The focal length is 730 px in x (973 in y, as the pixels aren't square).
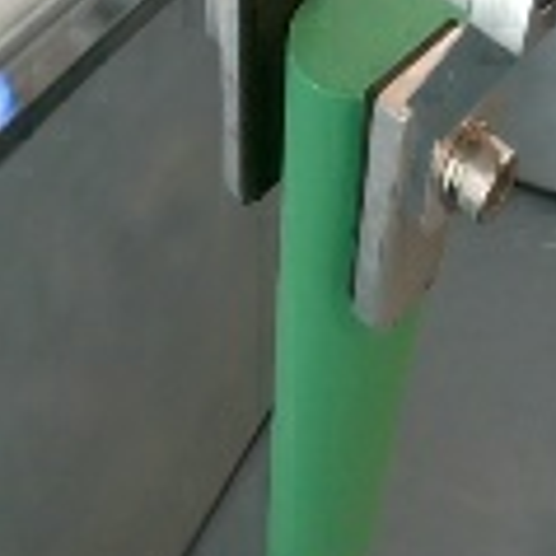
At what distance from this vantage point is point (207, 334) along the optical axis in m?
0.499

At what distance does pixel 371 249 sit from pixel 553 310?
467 mm

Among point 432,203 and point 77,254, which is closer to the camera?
point 432,203

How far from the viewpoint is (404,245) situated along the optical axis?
0.126 metres

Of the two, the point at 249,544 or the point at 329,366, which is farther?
the point at 249,544

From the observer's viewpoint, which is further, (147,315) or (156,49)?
(156,49)

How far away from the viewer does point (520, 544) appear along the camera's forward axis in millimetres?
438

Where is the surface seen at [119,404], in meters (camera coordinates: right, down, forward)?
(-0.098, 0.059, 0.450)

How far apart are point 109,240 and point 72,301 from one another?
0.041 m

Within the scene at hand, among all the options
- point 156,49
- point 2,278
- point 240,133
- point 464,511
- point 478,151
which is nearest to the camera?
point 478,151

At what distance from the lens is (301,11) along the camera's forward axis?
0.464 ft

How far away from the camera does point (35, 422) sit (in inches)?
16.46

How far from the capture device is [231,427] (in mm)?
494

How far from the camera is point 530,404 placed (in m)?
0.501

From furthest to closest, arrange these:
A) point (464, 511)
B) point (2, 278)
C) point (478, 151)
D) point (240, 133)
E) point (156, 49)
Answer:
point (156, 49) → point (464, 511) → point (2, 278) → point (240, 133) → point (478, 151)

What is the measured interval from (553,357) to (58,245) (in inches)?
13.59

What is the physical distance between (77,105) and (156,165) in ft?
0.193

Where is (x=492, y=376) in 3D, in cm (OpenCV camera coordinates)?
(15.3, 5.3, 51.9)

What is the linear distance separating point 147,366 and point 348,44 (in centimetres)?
35.4

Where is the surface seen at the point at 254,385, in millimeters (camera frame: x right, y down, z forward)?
(-16, 57, 513)

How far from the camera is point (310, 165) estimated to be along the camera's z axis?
13.3 centimetres

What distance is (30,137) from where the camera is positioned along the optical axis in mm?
459

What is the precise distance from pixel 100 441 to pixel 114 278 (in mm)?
80
